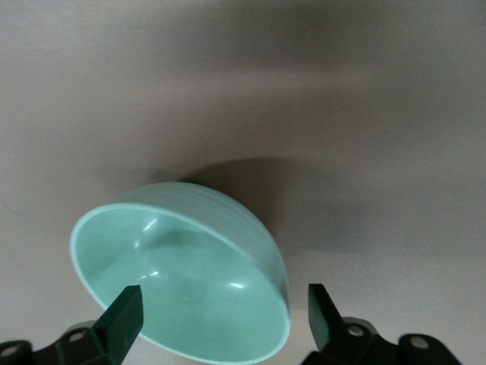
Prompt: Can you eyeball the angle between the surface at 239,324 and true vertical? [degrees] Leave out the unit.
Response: 23

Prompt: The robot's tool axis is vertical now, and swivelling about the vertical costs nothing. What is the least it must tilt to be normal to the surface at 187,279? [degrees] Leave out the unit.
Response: 33

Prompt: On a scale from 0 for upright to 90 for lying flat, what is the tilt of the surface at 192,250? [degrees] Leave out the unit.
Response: 80

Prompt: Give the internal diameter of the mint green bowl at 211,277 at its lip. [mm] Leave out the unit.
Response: 128

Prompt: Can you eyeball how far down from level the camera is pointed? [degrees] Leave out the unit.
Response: 53

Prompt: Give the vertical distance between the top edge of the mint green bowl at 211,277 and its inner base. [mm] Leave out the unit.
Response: 50

